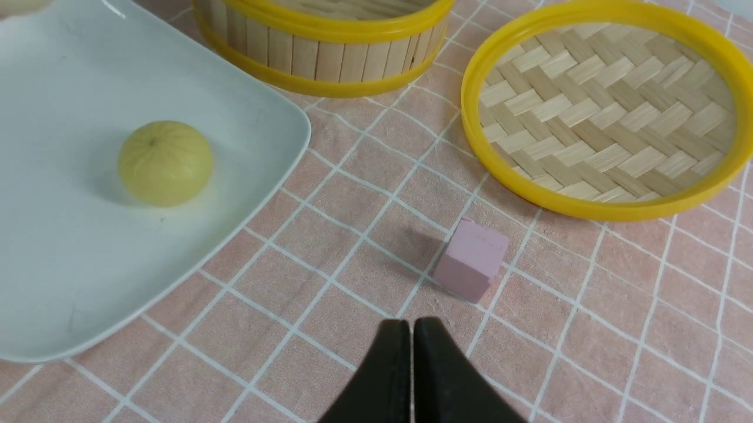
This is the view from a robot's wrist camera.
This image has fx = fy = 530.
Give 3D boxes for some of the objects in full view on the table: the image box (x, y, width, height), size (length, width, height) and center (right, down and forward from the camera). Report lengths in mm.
- pink cube: [433, 217, 76, 86]; [35, 34, 34]; [59, 34, 340] mm

